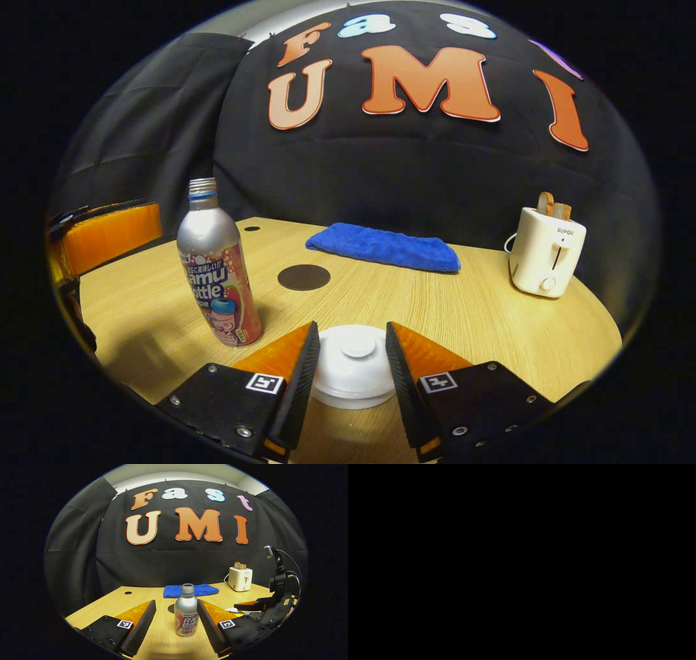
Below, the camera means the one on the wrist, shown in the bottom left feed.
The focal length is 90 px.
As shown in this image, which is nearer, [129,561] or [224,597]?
[224,597]

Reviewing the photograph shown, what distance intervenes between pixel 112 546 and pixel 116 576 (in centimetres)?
29.9

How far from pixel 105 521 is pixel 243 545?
1313 millimetres

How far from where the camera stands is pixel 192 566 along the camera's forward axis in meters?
0.64

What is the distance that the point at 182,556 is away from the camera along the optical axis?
629mm

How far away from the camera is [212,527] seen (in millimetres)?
580

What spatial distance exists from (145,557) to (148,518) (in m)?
0.36

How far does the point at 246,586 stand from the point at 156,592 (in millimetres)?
624

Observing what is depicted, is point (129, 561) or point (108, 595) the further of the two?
point (129, 561)

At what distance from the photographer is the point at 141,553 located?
62.8 cm

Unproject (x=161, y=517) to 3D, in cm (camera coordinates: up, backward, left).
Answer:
(38.9, -59.7, 9.0)

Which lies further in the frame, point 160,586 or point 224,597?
point 160,586

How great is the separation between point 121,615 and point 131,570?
2.058 feet

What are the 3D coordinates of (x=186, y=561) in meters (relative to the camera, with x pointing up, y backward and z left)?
(0.002, -0.634, -0.089)

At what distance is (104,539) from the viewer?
60.6 centimetres

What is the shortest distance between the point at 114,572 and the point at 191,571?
637mm

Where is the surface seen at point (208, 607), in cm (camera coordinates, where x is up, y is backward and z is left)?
(-7.7, -11.1, -5.3)

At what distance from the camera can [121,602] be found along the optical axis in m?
0.39

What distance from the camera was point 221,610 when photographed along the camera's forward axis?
94 mm

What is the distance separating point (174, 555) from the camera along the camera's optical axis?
0.63m

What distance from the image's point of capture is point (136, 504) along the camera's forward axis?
0.61 metres
